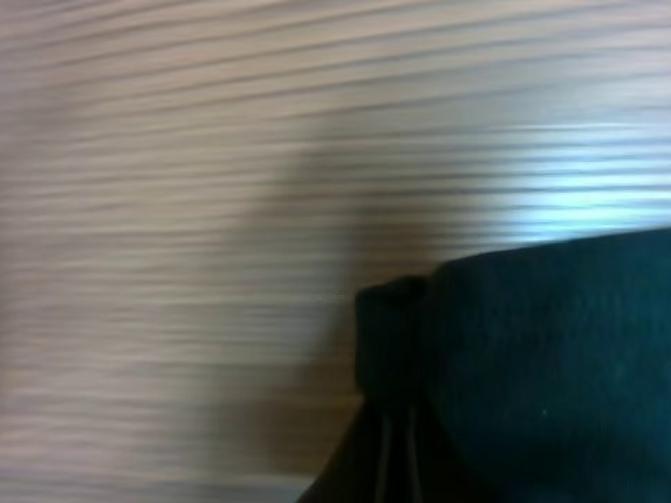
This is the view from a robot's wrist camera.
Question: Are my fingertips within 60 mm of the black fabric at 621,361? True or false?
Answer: true

